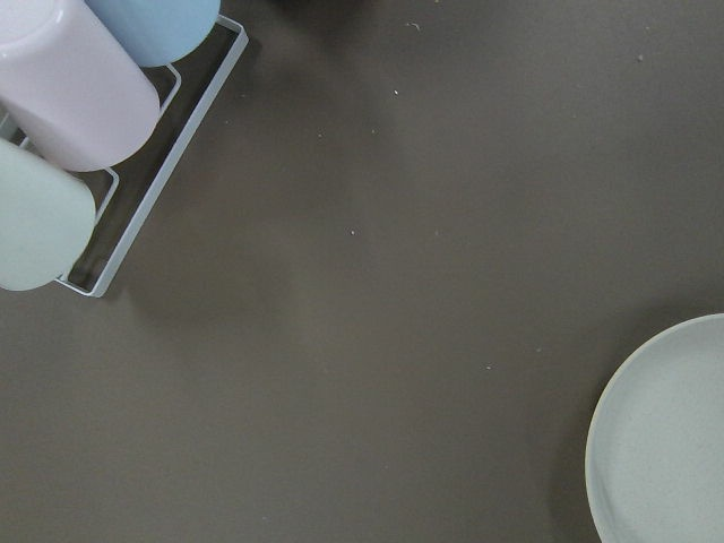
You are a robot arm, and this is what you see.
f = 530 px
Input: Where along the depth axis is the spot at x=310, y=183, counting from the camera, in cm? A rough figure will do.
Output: Approximately 38 centimeters.
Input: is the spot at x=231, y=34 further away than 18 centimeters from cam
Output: Yep.
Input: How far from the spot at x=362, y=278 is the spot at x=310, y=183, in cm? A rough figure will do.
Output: Approximately 8 centimeters.
